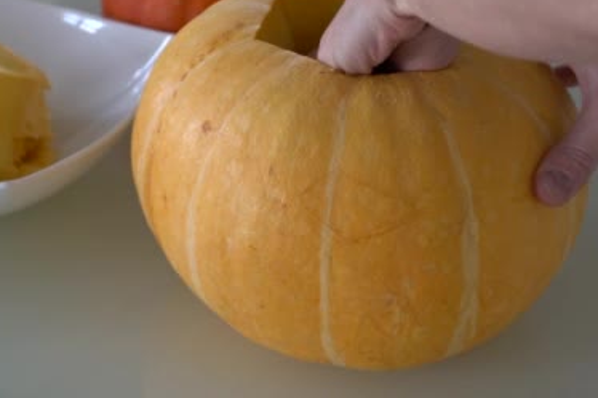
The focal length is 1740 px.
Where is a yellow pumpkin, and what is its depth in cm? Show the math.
Location: (349, 186)
Endpoints: (141, 106), (560, 266)
Apparent size = sqrt((560 - 141)^2 + (266 - 106)^2) = 449 px
True size: about 25.2 cm
Depth = focal length * true size / apparent size = 1740 * 25.2 / 449 = 97.7 cm
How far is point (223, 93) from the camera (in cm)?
99.8
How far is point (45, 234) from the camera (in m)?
1.16
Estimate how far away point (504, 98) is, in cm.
98.7
